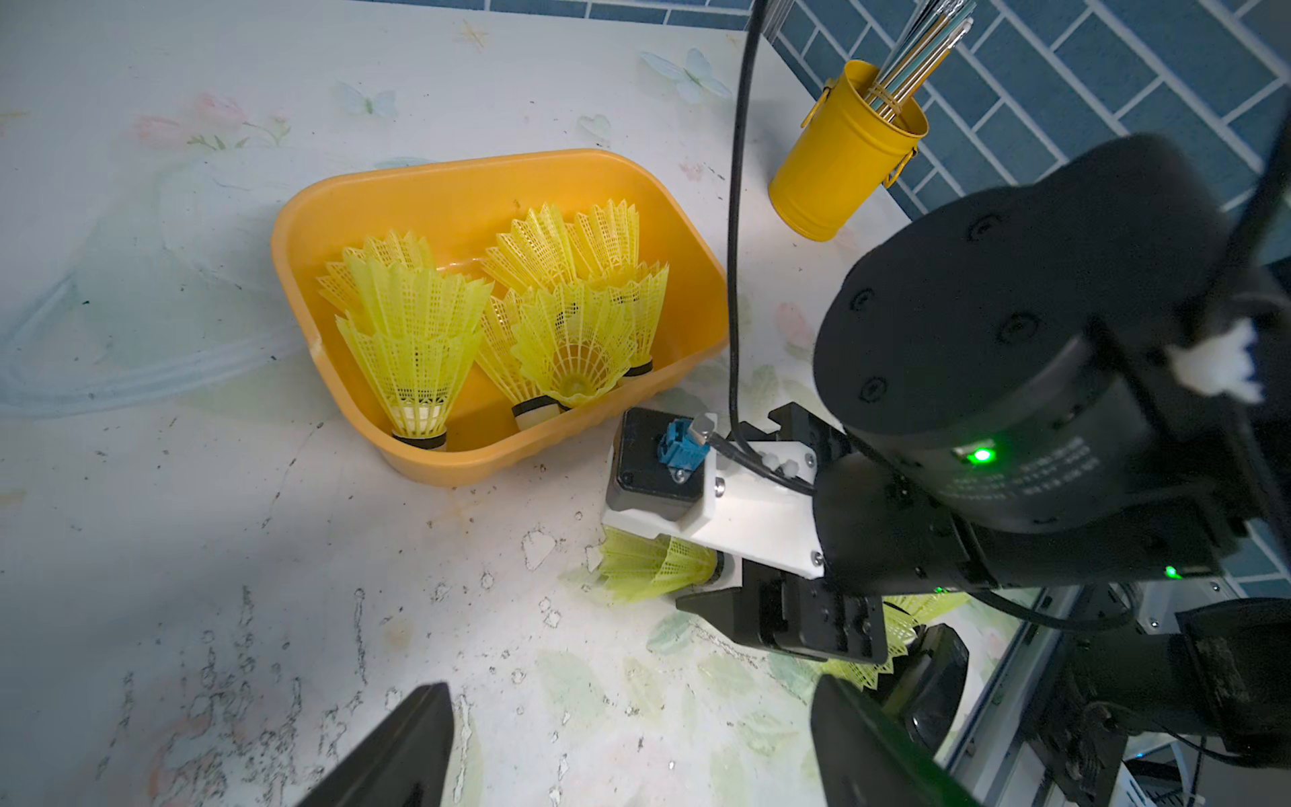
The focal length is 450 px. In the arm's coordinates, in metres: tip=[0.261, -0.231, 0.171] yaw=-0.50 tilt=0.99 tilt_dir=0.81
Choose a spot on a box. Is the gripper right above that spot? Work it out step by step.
Box: pixel (464, 465)
Going straight down, the gripper lands at: (513, 684)
Error right in the picture ≈ -0.040 m
Error up in the picture ≈ 0.082 m
Picture right, in the arm's axes = (cos(yaw), sin(yaw)) = (cos(-0.50), sin(-0.50)) = (0.878, -0.479)
Picture up, in the arm's axes = (-sin(yaw), cos(yaw)) = (0.479, 0.878)
Move = error right × picture right + error up × picture up = -0.040 × (0.878, -0.479) + 0.082 × (0.479, 0.878) = (0.004, 0.091) m
Target = tip + move = (0.261, -0.231) + (0.004, 0.091) = (0.265, -0.140) m
Distance to move = √(0.004² + 0.091²) = 0.091 m
Lined up (within 0.02 m)? 0.091 ≥ 0.02, so no
